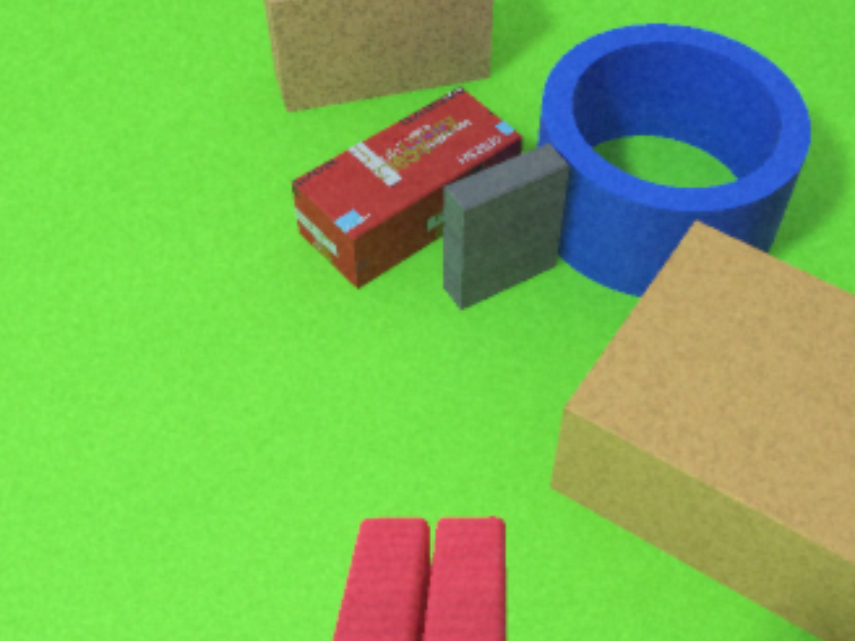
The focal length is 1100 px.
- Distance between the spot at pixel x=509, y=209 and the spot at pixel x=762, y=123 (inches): 4.5
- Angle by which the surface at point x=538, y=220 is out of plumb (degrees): 0
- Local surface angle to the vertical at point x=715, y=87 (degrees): 0
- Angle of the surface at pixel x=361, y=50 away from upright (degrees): 0
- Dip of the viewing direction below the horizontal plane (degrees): 53
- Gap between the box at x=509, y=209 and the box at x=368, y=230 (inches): 0.8
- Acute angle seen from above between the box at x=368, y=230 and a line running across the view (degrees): 40
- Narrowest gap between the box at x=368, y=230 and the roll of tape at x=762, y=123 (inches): 0.2
